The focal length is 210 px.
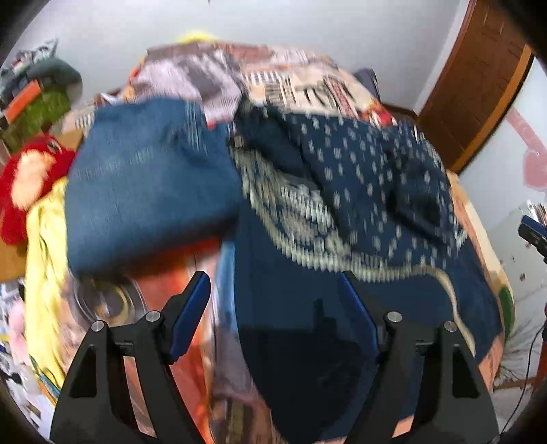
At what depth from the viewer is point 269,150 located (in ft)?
0.848

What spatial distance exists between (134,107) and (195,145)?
0.162 m

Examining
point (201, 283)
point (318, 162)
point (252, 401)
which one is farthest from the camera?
point (318, 162)

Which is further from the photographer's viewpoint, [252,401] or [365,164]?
[365,164]

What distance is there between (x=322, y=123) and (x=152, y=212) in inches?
10.22

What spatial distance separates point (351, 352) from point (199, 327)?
15.7cm

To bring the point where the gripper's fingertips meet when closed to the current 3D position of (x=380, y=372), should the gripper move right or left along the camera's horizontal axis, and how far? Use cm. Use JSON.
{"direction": "right", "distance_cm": 3.3}

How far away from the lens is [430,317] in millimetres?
159

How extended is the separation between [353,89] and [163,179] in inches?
23.73

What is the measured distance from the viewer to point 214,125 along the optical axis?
10.65 inches

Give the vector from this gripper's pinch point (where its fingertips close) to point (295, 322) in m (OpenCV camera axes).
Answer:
(0.019, 0.053, 0.035)

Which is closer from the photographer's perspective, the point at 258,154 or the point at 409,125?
the point at 258,154

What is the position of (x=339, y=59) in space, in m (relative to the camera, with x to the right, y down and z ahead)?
(0.482, -1.190, 1.151)

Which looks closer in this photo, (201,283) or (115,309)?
(201,283)

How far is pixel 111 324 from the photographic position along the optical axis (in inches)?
6.61

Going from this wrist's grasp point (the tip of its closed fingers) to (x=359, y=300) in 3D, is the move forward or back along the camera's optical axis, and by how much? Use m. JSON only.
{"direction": "back", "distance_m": 0.049}

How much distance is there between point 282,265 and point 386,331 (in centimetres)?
14.4

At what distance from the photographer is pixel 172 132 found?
22.1cm

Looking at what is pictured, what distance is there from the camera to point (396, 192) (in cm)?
24.9

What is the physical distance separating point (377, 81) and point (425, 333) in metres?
1.976

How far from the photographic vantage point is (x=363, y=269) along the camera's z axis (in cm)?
20.7

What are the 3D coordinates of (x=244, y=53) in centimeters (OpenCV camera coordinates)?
(-9.0, -52.5, 49.9)

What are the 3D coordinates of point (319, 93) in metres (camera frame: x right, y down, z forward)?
(0.116, -0.324, 0.452)

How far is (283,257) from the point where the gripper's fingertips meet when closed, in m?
0.080

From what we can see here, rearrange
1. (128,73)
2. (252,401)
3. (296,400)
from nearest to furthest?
1. (296,400)
2. (252,401)
3. (128,73)

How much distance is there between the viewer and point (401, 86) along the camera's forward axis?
54.51 inches

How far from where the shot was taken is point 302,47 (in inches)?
41.14
